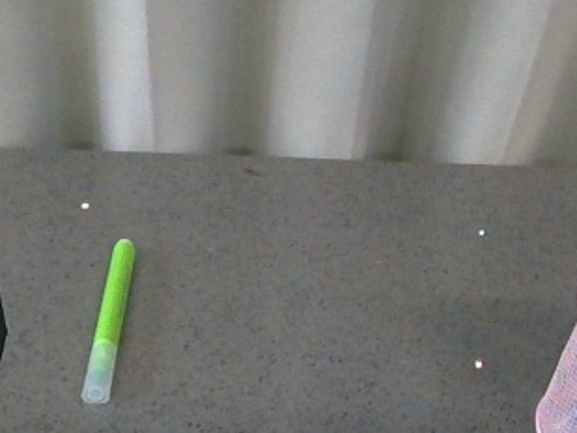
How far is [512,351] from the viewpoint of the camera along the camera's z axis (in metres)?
0.498

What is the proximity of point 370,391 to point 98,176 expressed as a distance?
291mm

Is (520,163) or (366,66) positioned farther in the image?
(520,163)

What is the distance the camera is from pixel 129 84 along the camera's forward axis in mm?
603

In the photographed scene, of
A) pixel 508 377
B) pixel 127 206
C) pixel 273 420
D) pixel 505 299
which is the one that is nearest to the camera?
pixel 273 420

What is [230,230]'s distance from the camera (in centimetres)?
56.8

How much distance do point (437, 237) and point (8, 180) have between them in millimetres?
347

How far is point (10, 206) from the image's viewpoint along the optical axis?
22.35 inches

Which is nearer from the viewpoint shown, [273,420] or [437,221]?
[273,420]

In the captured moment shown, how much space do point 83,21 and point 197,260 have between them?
227 millimetres

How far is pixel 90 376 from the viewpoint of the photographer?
43.5 cm

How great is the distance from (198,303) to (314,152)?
213 millimetres

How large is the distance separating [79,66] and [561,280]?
0.421 meters

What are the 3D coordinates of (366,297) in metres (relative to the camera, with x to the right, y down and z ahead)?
(0.053, 0.055, 0.522)

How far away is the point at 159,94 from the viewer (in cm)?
60.6

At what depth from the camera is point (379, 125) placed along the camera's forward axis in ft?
2.252

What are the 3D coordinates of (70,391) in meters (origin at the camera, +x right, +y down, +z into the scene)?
(-0.127, 0.101, 0.433)

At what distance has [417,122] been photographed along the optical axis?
698mm

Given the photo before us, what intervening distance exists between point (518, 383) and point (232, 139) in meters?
0.324

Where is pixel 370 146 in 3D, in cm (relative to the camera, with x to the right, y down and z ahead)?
(7.5, -6.5, 69.2)

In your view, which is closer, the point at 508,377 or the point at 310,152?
the point at 508,377

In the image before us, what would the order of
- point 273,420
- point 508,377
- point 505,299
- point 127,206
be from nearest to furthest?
point 273,420 → point 508,377 → point 505,299 → point 127,206

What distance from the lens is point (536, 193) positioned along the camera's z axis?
25.63 inches
